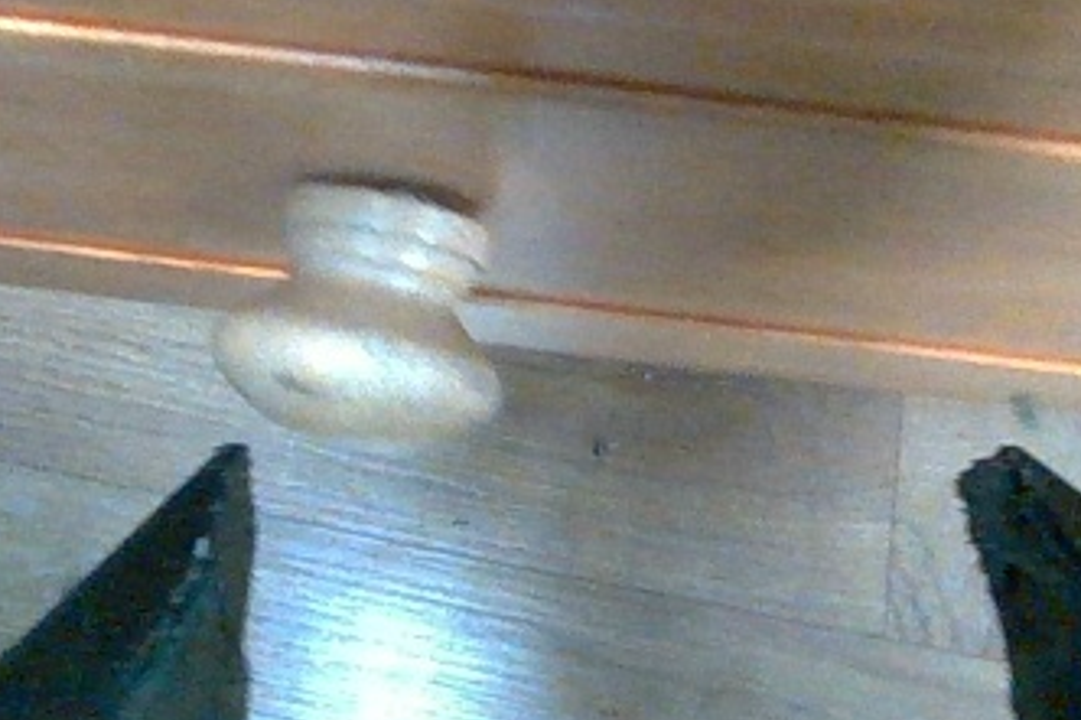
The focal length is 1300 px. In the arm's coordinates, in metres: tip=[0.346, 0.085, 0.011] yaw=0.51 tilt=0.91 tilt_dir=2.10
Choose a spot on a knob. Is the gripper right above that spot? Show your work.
Knob: pixel (356, 324)
Spot straight below the gripper: (526, 653)
Gap right in the image ≈ -0.019 m
Gap up in the image ≈ 0.012 m
Image right, in the arm's axes = (cos(yaw), sin(yaw)) = (cos(0.51), sin(0.51)) = (0.873, 0.488)
Image up, in the arm's axes = (-sin(yaw), cos(yaw)) = (-0.488, 0.873)
Move = gap right * image right + gap up * image up = -0.019 * (0.873, 0.488) + 0.012 * (-0.488, 0.873) = (-0.022, 0.001) m
New position = tip + move = (0.346, 0.085) + (-0.022, 0.001) = (0.324, 0.086) m
Length of the move = sqrt((-0.022)^2 + 0.001^2) = 0.022 m
Lined up (within 0.02 m)? 0.022 >= 0.02, so no
